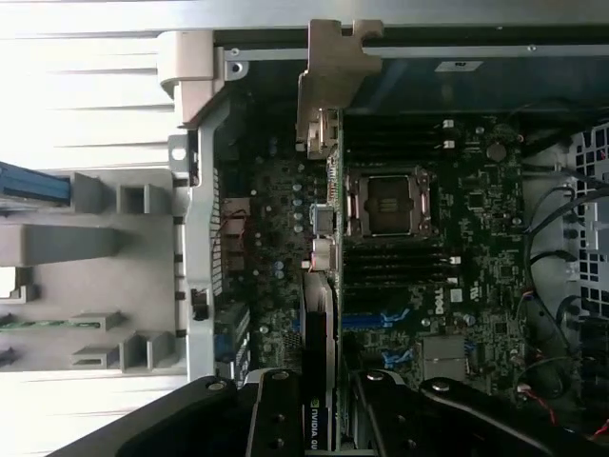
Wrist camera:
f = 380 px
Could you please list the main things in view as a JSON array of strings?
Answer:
["robot gripper", "graphics card", "motherboard", "CPU socket", "memory slots", "computer case", "cables", "grey plastic panel"]
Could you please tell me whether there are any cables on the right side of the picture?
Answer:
Yes, there are several cables on the right side.
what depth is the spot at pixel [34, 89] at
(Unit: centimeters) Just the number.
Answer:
39.4
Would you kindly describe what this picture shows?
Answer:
A black gripper holds a graphics card upright above the open case of a computer, with the circuit board and cables visible inside.
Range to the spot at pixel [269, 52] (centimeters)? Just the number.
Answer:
23.2
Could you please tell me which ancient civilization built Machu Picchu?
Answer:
Machu Picchu was built by the Inca civilization in the 15th century.
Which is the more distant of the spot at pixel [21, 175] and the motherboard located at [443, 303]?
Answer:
motherboard located at [443, 303]
